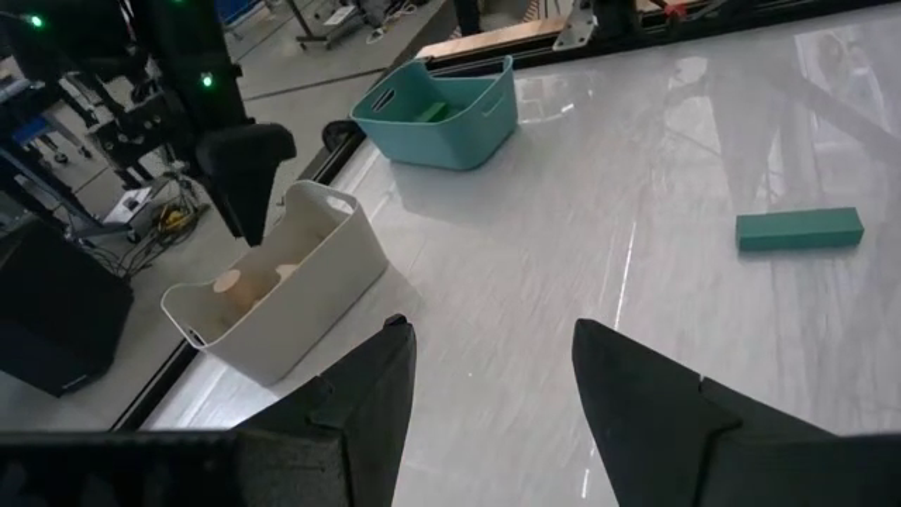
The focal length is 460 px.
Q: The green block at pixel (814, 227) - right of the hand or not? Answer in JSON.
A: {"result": true}
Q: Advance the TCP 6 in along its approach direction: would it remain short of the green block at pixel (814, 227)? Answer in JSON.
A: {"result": true}
